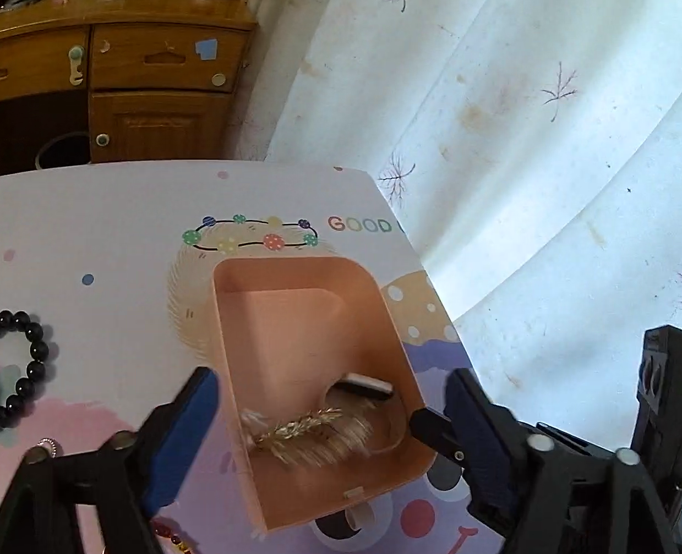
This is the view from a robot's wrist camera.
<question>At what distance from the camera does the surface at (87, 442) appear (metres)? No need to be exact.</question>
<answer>0.15m</answer>
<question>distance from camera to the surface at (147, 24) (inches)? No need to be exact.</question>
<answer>17in</answer>
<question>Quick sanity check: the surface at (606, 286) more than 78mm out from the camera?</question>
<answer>yes</answer>
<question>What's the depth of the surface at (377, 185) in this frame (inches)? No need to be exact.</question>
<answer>17in</answer>
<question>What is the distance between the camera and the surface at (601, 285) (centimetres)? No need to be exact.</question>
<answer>19cm</answer>
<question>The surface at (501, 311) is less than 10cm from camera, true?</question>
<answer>no</answer>
